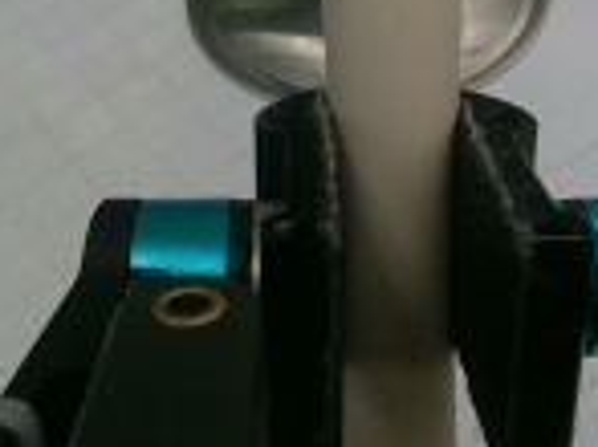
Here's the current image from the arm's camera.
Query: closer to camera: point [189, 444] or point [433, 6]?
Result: Point [189, 444]
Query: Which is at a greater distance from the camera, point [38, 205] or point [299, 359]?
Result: Point [38, 205]
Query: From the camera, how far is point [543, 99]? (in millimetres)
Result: 314 mm
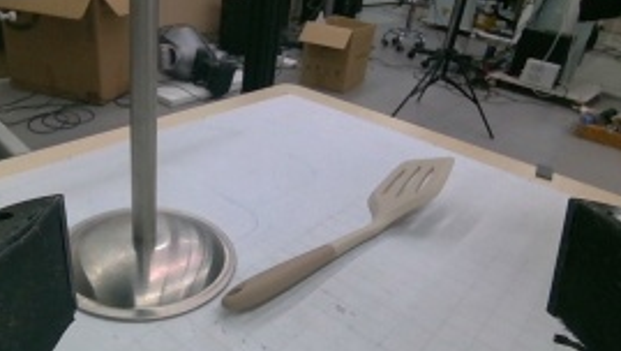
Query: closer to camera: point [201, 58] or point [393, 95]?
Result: Point [201, 58]
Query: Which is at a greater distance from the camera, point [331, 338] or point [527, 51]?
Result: Point [527, 51]
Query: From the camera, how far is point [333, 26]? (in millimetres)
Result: 2899 mm
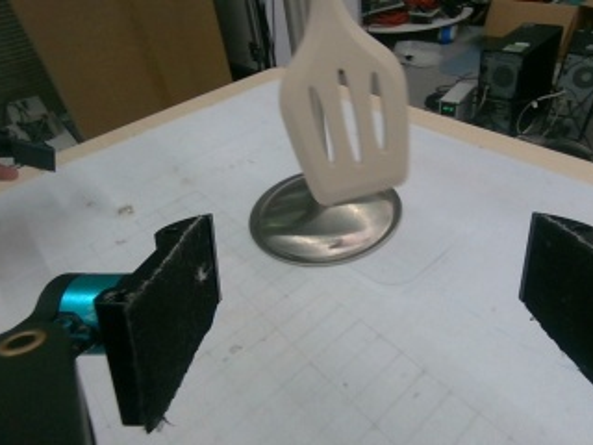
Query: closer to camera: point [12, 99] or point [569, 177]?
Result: Point [569, 177]
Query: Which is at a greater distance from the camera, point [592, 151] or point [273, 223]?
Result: Point [592, 151]
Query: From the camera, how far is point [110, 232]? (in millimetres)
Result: 425 mm
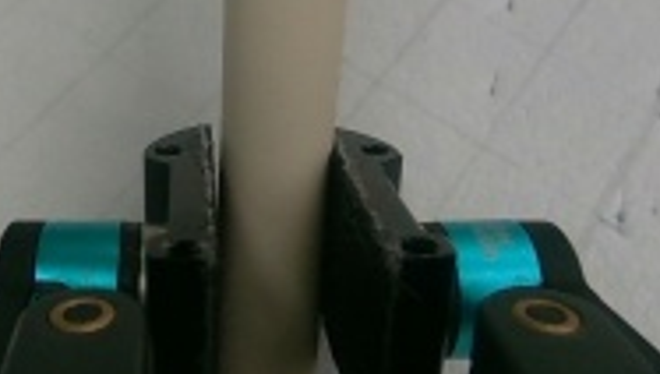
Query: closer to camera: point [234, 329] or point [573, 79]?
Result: Point [234, 329]
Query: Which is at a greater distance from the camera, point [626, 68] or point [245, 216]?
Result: Point [626, 68]
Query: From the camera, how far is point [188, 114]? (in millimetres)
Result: 122 mm
